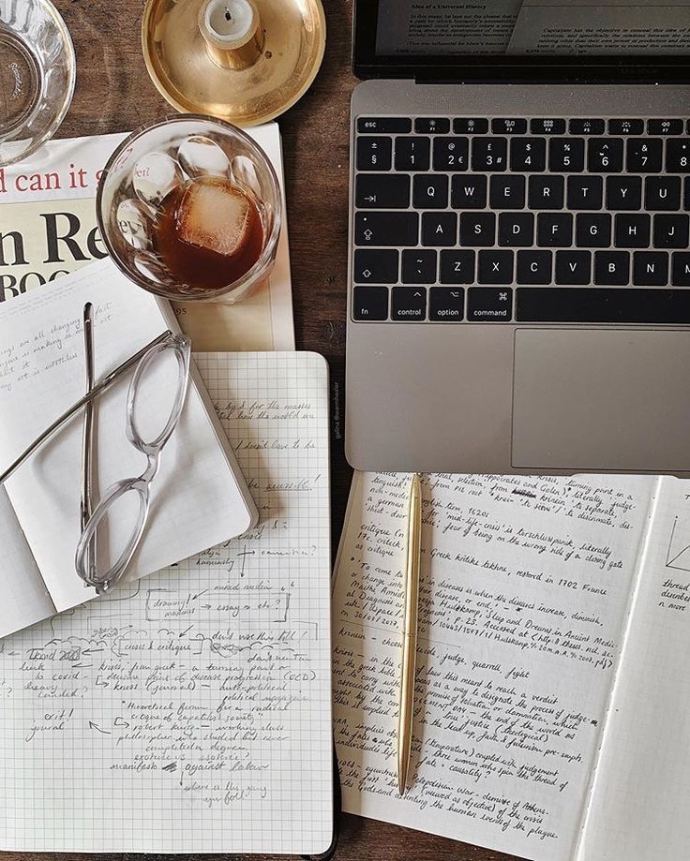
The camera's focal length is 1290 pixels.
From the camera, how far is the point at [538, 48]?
~59.0 centimetres
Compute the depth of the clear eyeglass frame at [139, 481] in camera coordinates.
~61.0 centimetres
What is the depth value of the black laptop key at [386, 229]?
~60.7 centimetres
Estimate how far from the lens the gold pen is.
~61.5 centimetres
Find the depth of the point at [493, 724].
~61.7 centimetres
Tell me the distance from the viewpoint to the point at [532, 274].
~60.5 centimetres
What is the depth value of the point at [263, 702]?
~61.8 centimetres
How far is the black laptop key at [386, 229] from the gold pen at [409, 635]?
~19.3 centimetres
